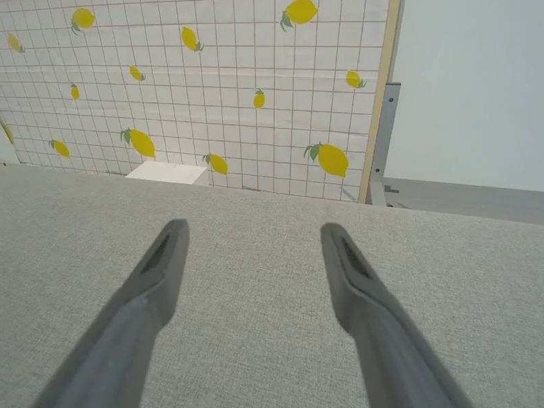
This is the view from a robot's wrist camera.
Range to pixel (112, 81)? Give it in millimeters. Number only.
933

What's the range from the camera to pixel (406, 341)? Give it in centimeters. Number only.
7.2

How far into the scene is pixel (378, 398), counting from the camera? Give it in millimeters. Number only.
70

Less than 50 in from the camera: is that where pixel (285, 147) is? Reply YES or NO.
YES.

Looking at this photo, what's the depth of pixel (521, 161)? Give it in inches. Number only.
39.2

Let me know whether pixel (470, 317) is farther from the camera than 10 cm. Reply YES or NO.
YES.

